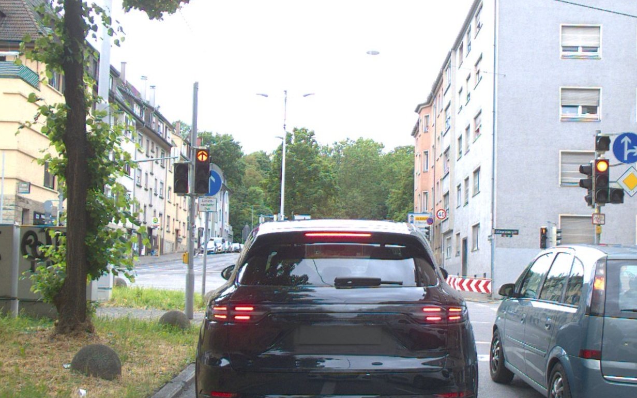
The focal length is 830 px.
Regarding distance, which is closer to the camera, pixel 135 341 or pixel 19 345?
pixel 19 345

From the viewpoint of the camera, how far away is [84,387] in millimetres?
7065

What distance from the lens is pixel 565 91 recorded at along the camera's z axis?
36.8 m

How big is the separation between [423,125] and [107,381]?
59.2 metres

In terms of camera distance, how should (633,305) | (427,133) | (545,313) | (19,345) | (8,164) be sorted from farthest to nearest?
(427,133)
(8,164)
(19,345)
(545,313)
(633,305)

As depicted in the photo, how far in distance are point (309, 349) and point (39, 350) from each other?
193 inches

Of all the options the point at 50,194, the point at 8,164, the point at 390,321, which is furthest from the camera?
the point at 50,194

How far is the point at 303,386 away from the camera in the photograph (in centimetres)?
514

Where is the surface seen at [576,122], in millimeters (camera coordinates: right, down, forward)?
(11432, -3241, 36779)

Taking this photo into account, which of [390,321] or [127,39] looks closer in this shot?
[390,321]

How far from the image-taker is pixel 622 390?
6.35 metres

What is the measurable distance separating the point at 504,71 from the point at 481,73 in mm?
3403

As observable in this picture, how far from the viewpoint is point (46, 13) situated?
10316 mm

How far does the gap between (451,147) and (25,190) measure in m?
25.3

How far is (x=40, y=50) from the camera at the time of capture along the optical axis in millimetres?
10095

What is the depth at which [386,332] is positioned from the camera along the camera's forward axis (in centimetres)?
512

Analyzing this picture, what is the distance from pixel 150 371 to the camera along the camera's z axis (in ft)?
26.9

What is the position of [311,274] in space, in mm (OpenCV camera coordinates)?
(-46, 448, 5150)

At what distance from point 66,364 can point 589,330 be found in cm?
473

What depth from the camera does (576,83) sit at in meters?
36.8

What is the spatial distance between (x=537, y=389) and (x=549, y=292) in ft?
3.82

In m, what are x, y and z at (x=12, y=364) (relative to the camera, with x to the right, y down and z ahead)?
(-2.88, 1.49, 7.91)
